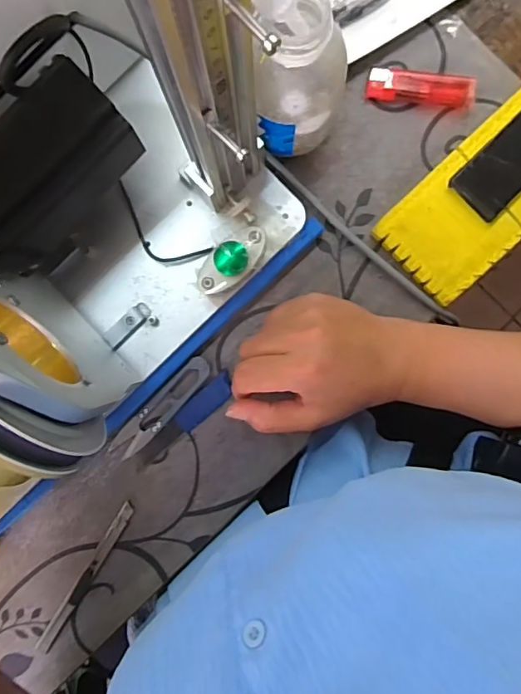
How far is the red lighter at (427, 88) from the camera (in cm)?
38.0
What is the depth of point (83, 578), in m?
0.408
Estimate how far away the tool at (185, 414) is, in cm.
40.2
